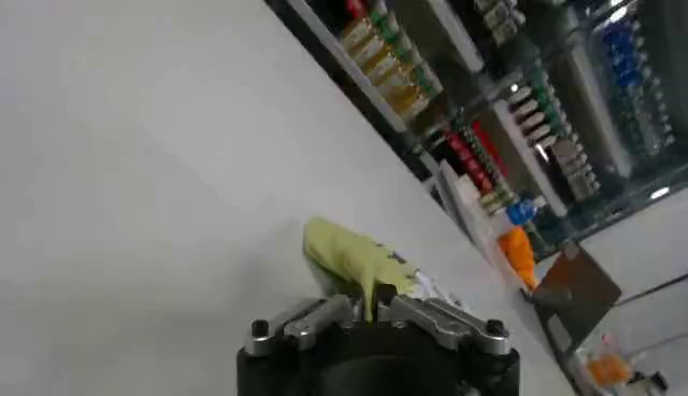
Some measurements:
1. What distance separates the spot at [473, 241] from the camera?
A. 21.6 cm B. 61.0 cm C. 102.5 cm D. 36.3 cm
C. 102.5 cm
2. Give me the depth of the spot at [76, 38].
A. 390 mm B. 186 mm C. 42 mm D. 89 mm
B. 186 mm
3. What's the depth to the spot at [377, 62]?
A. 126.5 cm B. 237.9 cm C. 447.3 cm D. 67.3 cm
A. 126.5 cm
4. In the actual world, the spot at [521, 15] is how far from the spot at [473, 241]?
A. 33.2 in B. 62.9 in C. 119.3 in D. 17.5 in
A. 33.2 in
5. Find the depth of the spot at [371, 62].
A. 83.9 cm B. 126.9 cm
B. 126.9 cm
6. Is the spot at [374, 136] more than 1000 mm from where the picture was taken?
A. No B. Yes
A. No
